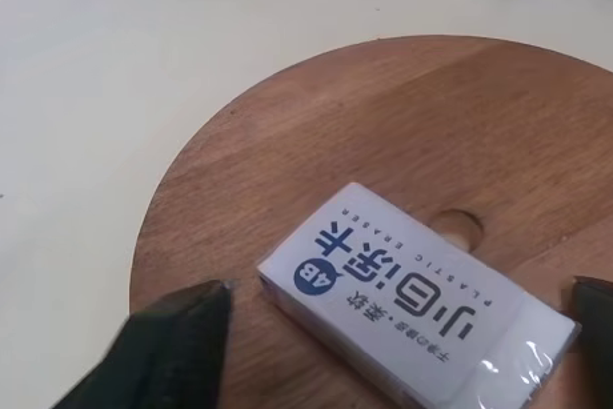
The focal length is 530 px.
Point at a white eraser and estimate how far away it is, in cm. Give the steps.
Pixel: (419, 317)
Endpoints: (300, 227), (530, 399)
Size in the image = sqrt((530 - 300)^2 + (399 - 227)^2) = 287 px
Physical size ≈ 5.2 cm
Depth = focal length * physical size / size in the image = 530 * 5.2 / 287 = 9.6 cm
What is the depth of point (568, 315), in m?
0.10
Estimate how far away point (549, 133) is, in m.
0.13
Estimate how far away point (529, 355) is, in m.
0.09
